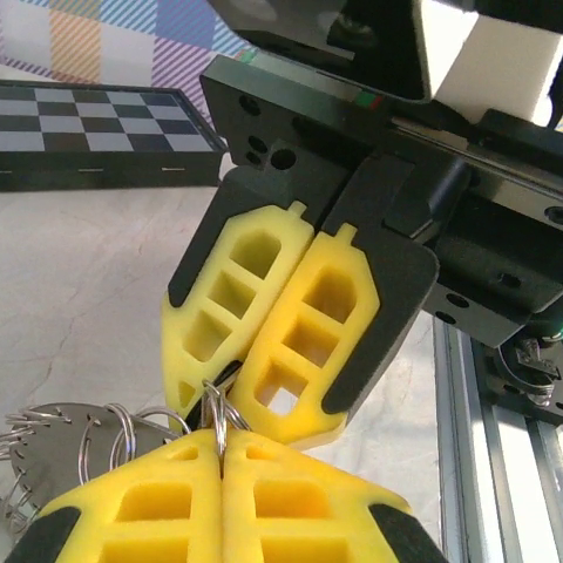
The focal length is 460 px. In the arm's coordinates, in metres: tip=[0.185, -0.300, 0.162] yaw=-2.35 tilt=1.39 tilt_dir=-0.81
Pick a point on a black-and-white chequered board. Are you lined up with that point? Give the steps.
Black-and-white chequered board: at (26, 128)
Going straight down, the gripper lands: below the image
Offset right in the image ≈ -0.170 m
Offset up in the image ≈ 0.380 m
Image right, in the arm's axes = (cos(yaw), sin(yaw)) = (cos(-2.35), sin(-2.35)) = (-0.703, -0.711)
Image up, in the arm's axes = (-sin(yaw), cos(yaw)) = (0.711, -0.703)
Move = offset right · image right + offset up · image up = -0.170 · (-0.703, -0.711) + 0.380 · (0.711, -0.703) = (0.390, -0.146) m
Target = tip + move = (0.185, -0.300) + (0.390, -0.146) = (0.575, -0.446) m
Length of the move = √(0.390² + (-0.146)²) = 0.416 m
Lined up (within 0.02 m)? 0.416 ≥ 0.02, so no
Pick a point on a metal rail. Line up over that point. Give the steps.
Metal rail: at (522, 452)
Going straight down, the gripper lands: below the image
Offset right in the image ≈ 0.215 m
Offset up in the image ≈ 0.113 m
Image right, in the arm's axes = (cos(yaw), sin(yaw)) = (cos(-2.35), sin(-2.35)) = (-0.703, -0.711)
Image up, in the arm's axes = (-sin(yaw), cos(yaw)) = (0.711, -0.703)
Move = offset right · image right + offset up · image up = 0.215 · (-0.703, -0.711) + 0.113 · (0.711, -0.703) = (-0.071, -0.232) m
Target = tip + move = (0.185, -0.300) + (-0.071, -0.232) = (0.114, -0.532) m
Length of the move = √((-0.071)² + (-0.232)²) = 0.243 m
Lined up already (within 0.02 m)? 0.243 ≥ 0.02, so no
